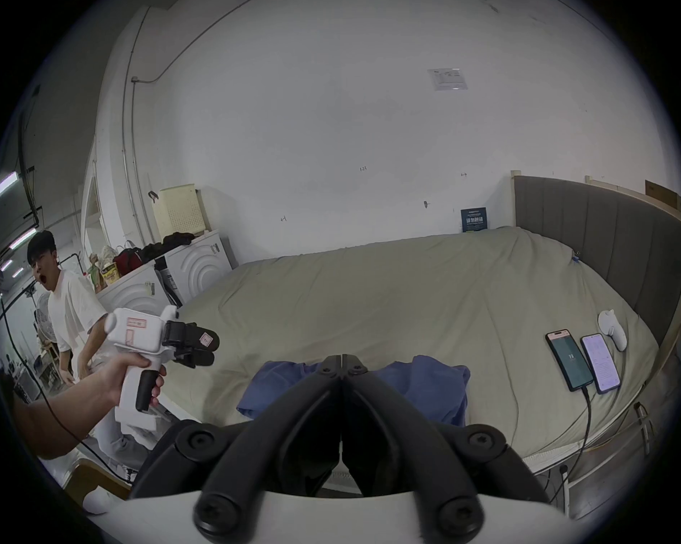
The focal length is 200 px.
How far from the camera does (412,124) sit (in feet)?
3.14

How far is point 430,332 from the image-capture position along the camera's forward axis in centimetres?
44.7

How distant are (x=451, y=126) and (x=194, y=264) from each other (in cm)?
194.4

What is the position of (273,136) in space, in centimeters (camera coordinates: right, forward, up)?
(-47.0, 118.4, 94.9)

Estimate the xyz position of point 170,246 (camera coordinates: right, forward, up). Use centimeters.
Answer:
(-120.9, 111.6, 18.0)

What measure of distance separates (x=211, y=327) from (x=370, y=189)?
1140 mm

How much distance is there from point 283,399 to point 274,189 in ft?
4.96

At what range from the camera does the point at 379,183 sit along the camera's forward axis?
1168mm

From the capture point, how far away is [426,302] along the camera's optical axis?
557mm

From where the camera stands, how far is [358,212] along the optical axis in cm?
127.8

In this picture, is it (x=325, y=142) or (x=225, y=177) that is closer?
(x=325, y=142)

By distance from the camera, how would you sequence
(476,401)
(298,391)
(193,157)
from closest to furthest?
(298,391)
(476,401)
(193,157)

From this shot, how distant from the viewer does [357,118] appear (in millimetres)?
1021

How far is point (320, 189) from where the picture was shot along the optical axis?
1278 millimetres

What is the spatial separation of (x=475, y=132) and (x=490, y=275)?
95.3 centimetres

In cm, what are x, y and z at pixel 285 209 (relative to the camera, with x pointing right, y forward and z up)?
(-39.9, 140.2, 45.0)

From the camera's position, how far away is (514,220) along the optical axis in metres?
0.99

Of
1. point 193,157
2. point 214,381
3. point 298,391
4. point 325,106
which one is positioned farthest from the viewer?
point 193,157

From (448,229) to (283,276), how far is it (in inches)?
40.66

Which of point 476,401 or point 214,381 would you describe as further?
point 214,381

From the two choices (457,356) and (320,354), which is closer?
(457,356)

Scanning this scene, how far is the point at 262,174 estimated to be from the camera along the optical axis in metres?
1.33

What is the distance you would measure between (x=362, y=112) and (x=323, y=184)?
0.54 metres
